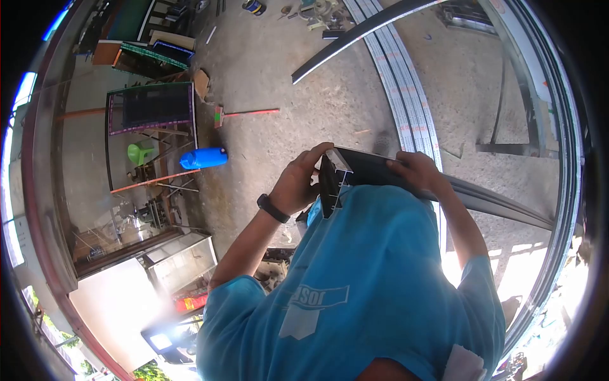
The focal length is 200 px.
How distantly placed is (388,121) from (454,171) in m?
0.596

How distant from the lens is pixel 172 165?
244.6cm

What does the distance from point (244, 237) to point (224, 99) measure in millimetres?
1926

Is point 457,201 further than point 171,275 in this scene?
No

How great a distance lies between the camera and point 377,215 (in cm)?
30.5

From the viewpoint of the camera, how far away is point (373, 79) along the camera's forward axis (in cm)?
113.6

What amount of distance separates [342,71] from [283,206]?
1.340 metres

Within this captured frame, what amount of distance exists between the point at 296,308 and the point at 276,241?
1.690 metres

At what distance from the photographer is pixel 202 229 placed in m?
2.444

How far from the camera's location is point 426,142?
100.7cm

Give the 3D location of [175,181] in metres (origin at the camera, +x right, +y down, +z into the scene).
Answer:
(-1.820, -0.216, 2.432)

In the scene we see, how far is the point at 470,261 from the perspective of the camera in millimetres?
249

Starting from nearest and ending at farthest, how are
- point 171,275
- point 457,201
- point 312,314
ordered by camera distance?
point 312,314
point 457,201
point 171,275

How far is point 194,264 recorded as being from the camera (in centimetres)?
223.1

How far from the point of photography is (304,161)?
36.2cm

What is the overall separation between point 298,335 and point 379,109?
4.460ft

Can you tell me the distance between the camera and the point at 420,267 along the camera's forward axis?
223 mm

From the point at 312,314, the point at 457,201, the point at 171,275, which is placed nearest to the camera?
the point at 312,314

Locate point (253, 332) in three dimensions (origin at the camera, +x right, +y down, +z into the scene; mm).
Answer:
(-54, 156, 179)

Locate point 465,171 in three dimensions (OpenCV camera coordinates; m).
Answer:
(1.137, -0.165, 0.980)

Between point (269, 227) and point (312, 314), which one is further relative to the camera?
point (269, 227)

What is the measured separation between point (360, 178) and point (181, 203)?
2.512 metres
